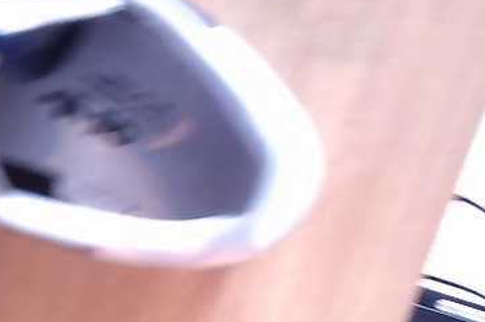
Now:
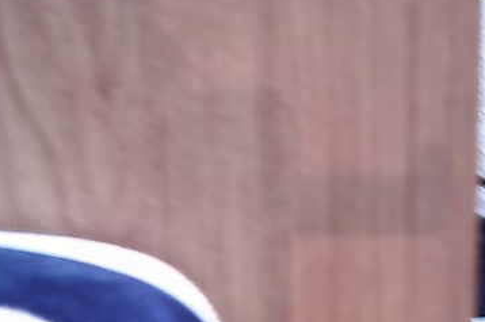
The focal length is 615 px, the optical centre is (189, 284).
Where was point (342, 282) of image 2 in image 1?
[378, 195]
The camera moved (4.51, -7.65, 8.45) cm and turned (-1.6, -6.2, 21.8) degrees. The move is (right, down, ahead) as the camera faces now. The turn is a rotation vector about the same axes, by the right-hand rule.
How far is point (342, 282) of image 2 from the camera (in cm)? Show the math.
In image 1: (378, 195)
Lens distortion: small
Without the rotation = (378, 195) rotated by (1.6, 6.2, -21.8) degrees = (401, 95)
Shift in y = 95 − 282 = -187 px
Pixels from centre = 95 − 284 = -189 px
Depth = (focal length × move down − pixels from centre × move ahead) ÷ shift = (615 × (-7.65) − (-189) × 8.45) ÷ (-187) = (-4704.75 − (-1597.05)) ÷ (-187) = -3107.7 ÷ (-187) = 16.6 cm
